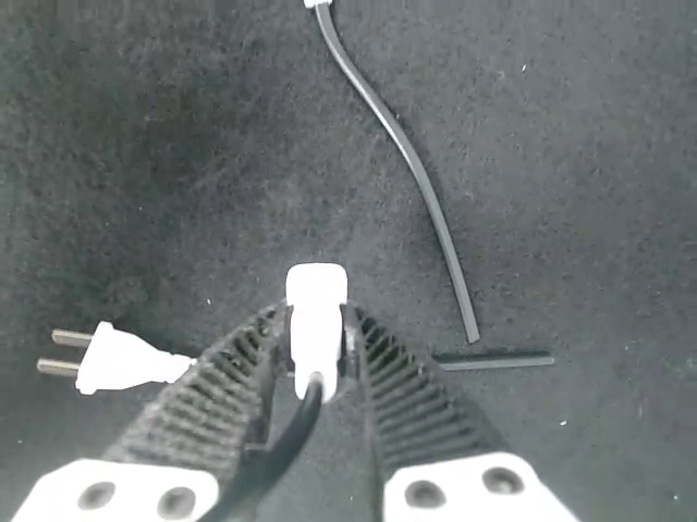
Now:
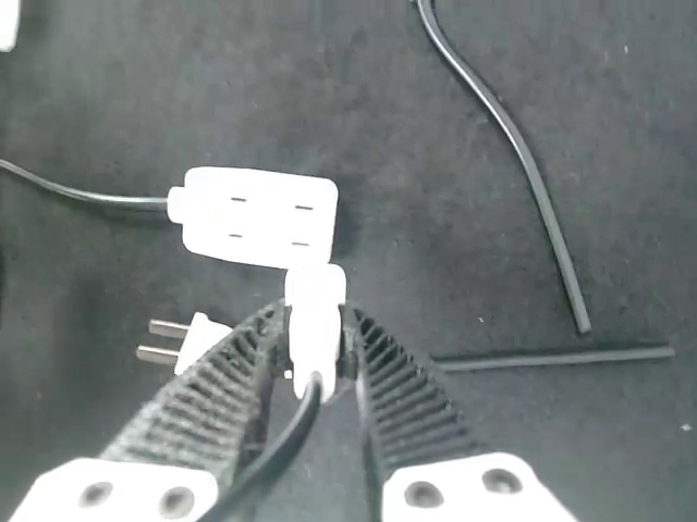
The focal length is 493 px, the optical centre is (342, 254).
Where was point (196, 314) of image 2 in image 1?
[101, 324]
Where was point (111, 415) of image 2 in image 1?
[20, 420]
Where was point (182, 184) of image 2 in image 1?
moved
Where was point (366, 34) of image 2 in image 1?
[263, 42]
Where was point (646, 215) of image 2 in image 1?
[535, 232]
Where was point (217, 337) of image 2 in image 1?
[119, 348]
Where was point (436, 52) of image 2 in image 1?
[335, 64]
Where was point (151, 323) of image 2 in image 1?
[54, 333]
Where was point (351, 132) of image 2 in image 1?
[250, 143]
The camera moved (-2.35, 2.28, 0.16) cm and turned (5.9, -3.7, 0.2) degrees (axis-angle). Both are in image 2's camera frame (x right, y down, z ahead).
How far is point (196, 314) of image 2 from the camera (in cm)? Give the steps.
Same point in image 1: (101, 324)
Lens distortion: small
With the camera's turn undone = (101, 324) rotated by (-5.9, 3.7, -0.2) degrees = (135, 375)
Shift in x = 135 - 196 = -61 px
Pixels from centre = 135 - 342 = -207 px
Depth = (focal length * move right - pixels from centre * move ahead) / shift = (493 * (-2.35) - (-207) * 0.16) / (-61) = (-1158.55 - (-33.12)) / (-61) = -1125.43 / (-61) = 18.4 cm
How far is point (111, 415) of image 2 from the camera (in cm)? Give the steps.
Same point in image 1: (20, 420)
Lens distortion: small
With the camera's turn undone = (20, 420) rotated by (-5.9, 3.7, -0.2) degrees = (53, 472)
Shift in x = 53 - 111 = -58 px
Pixels from centre = 53 - 342 = -289 px
Depth = (focal length * move right - pixels from centre * move ahead) / shift = (493 * (-2.35) - (-289) * 0.16) / (-58) = (-1158.55 - (-46.24)) / (-58) = -1112.31 / (-58) = 19.2 cm
